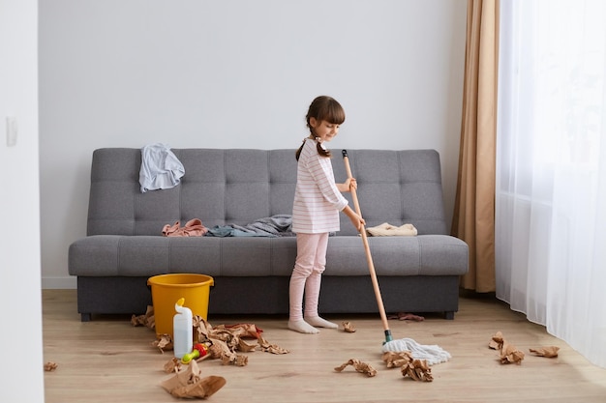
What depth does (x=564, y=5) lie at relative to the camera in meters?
3.32

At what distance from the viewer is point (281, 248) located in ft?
12.4

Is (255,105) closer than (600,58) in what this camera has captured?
No

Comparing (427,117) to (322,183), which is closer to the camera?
(322,183)

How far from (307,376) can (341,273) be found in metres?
0.98

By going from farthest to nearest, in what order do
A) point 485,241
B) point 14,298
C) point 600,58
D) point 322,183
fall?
point 485,241 > point 322,183 > point 600,58 > point 14,298

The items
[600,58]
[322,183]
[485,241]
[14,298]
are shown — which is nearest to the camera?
[14,298]

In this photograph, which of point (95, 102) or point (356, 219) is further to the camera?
point (95, 102)

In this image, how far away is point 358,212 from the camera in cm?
360

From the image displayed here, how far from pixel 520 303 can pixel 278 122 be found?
1.89 m

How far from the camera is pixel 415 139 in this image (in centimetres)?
478

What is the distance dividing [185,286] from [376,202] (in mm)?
1517

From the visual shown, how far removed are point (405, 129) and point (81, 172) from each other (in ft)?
6.97

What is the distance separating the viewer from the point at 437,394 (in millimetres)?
2686

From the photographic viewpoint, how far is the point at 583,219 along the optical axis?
3.13 m

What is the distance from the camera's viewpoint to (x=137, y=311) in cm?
381

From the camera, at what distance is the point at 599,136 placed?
296cm

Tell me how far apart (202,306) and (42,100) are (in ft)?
6.58

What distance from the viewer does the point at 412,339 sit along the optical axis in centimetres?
339

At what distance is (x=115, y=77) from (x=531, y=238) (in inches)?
107

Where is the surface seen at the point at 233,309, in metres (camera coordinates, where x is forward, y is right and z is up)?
(3.83, -0.37, -0.58)

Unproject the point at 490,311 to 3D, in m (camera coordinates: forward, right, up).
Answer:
(4.12, 1.07, -0.63)

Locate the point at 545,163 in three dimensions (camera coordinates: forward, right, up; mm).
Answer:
(3619, 1218, 190)
